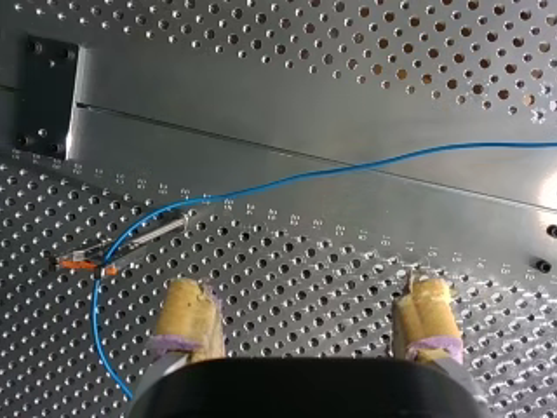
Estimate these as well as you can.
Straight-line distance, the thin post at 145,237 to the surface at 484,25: 30.3 cm.
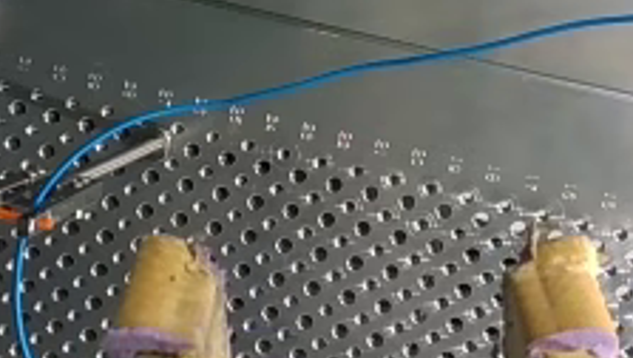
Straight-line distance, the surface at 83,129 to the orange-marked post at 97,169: 8.9 cm.
